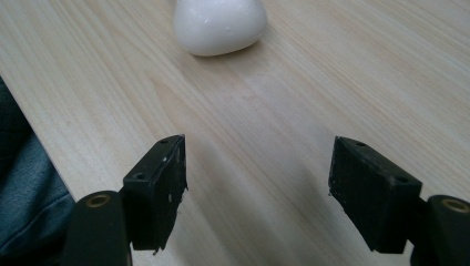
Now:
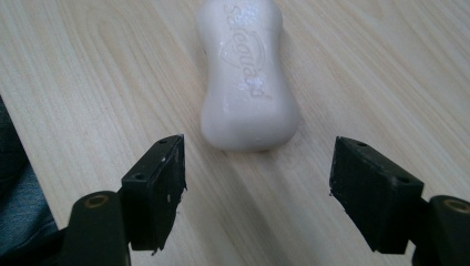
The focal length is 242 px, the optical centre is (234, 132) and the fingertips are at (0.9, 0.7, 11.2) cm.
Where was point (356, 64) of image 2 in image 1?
out of view
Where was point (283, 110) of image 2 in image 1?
[249, 6]
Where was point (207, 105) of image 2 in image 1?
[178, 13]
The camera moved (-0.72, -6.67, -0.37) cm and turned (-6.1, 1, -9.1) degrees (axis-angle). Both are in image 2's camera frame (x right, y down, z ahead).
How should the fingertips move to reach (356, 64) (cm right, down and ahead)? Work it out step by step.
Match in image 1: out of view, so can't triangulate
Estimated depth ≈ 15.9 cm
Right of the camera = (x − centre x) × depth / focal length = (356 − 234) × 15.9 / 242 = 8.0 cm
Down from the camera = (y − centre y) × depth / focal length = (64 − 132) × 15.9 / 242 = -4.5 cm
Offset = (right, down, depth) − fingertips = (8.0, -4.5, 15.9) − (0.9, 0.7, 11.2) = (7.1, -5.2, 4.7) cm
Between the fingers? no
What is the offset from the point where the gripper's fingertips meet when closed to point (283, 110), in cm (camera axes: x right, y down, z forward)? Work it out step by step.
Match in image 1: (249, 6)
Lens distortion: small
With the camera's turn undone = (249, 6) rotated by (6.1, -1, 9.1) degrees = (269, -24)
Disparity in y = -24 − 110 = -134 px
Pixels from centre = -24 − 132 = -156 px
Depth = (focal length × move down − pixels from centre × move ahead) / disparity = (242 × (-6.67) − (-156) × (-0.37)) / (-134) = (-1614.14 − 57.72) / (-134) = -1671.86 / (-134) = 12.5 cm
Right of the camera = (x − centre x) × depth / focal length = (283 − 234) × 12.5 / 242 = 2.5 cm
Down from the camera = (y − centre y) × depth / focal length = (110 − 132) × 12.5 / 242 = -1.1 cm
Offset = (right, down, depth) − fingertips = (2.5, -1.1, 12.5) − (0.9, 0.7, 11.2) = (1.6, -1.8, 1.3) cm
Between the fingers? no
